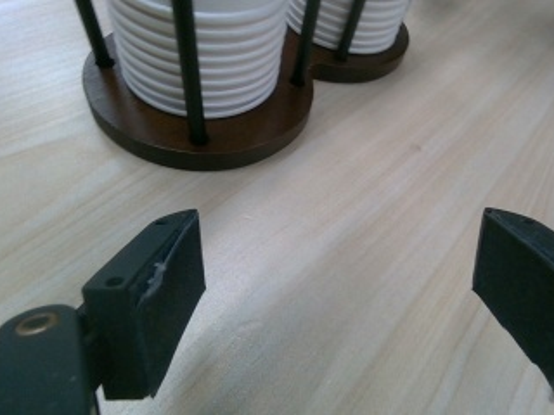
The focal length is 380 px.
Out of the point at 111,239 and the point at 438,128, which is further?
the point at 438,128

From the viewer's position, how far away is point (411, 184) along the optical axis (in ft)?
0.58

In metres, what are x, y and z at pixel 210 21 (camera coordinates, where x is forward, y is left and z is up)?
(0.132, 0.023, 0.065)

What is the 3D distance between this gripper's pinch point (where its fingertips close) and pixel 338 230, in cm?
4.3

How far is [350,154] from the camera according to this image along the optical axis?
0.18 m

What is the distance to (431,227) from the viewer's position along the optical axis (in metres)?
0.16

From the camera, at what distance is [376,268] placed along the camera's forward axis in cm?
14.7

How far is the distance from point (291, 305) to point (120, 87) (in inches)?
4.80

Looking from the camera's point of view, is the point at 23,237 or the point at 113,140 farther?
the point at 113,140

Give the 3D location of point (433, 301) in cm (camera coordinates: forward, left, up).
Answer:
(14.2, -6.1, -3.7)

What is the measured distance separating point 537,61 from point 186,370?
1.067ft

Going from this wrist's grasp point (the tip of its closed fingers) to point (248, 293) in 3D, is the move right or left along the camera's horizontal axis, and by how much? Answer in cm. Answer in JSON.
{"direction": "left", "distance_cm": 2.7}

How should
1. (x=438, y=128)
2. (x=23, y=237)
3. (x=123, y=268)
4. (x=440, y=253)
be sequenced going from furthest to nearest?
(x=438, y=128), (x=440, y=253), (x=23, y=237), (x=123, y=268)

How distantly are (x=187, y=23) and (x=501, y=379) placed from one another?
15.9cm

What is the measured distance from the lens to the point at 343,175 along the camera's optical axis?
17.3 cm

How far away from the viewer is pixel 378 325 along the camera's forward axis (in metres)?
0.13

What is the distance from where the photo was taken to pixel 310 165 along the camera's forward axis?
0.17 metres

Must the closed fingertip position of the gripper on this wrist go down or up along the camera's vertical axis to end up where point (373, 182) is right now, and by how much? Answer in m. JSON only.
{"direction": "up", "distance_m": 0.019}

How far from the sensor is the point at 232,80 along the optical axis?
155 millimetres

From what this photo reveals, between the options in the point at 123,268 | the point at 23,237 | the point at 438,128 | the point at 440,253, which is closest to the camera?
the point at 123,268

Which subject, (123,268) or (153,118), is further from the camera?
(153,118)

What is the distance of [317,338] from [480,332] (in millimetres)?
64

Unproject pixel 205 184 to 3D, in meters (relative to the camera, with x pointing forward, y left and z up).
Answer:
(0.158, 0.029, 0.010)

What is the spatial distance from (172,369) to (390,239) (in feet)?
0.31

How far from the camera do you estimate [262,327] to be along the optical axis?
127mm

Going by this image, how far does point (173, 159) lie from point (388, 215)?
95mm

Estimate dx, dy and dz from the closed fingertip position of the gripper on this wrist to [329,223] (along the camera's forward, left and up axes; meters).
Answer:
(0.043, -0.005, 0.001)
